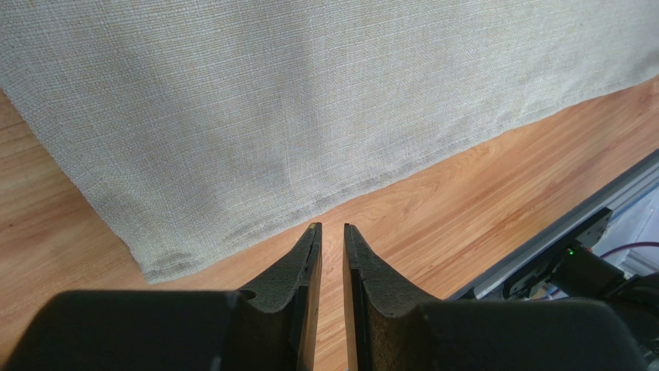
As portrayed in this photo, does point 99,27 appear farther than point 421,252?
No

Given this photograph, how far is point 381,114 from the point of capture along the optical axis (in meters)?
0.182

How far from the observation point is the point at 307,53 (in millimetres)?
145

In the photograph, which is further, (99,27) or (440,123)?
(440,123)

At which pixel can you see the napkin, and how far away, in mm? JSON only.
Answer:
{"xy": [309, 100], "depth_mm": 157}

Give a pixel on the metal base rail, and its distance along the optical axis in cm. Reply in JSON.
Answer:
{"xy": [557, 232], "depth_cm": 40.7}

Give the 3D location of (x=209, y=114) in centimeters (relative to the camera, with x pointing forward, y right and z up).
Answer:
(13.7, -5.1, 3.1)

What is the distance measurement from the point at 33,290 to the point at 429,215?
231mm

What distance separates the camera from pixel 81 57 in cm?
10.8

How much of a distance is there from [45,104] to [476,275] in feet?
1.219

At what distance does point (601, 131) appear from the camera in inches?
13.10

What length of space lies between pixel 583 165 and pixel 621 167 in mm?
111

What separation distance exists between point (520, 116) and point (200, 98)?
0.227 meters

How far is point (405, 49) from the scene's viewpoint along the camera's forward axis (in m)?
0.169

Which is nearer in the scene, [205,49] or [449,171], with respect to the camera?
[205,49]

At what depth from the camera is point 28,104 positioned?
0.352 feet

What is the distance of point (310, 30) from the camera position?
0.140 metres

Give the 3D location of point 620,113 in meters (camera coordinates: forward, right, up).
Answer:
(0.334, 0.289, 0.076)

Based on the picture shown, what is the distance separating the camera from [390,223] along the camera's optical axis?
235mm
